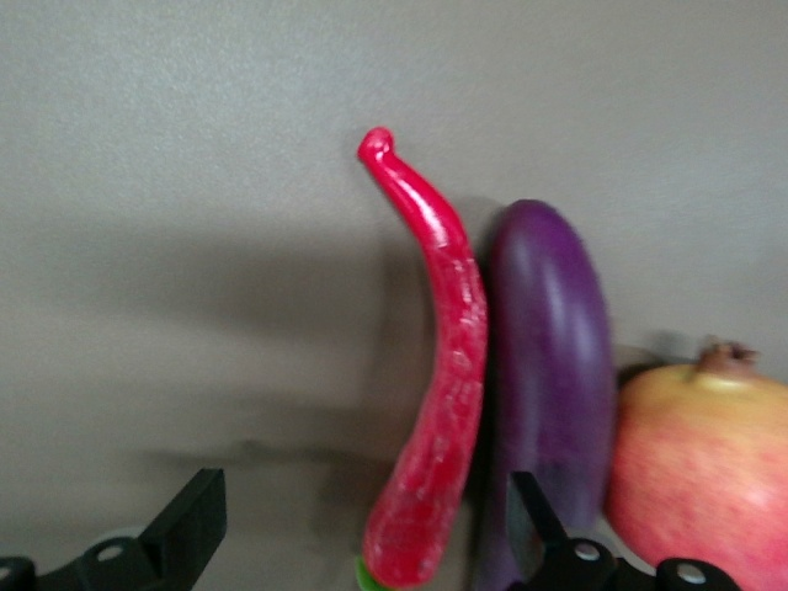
- In the gripper frame, how far must I translate up or down so I'm aligned with the red chili? [metres]
- Looks like 0.011 m down.
- Estimate the sideways and vertical offset of the purple eggplant from the gripper's line of sight. [metres]
- Needs 0.060 m to the right and 0.032 m up to point at the purple eggplant.
- Find the depth of the red chili. [metres]
- The camera is 0.162 m from the red chili.
- Please say if the red chili is on the left or right of the tool.
- right
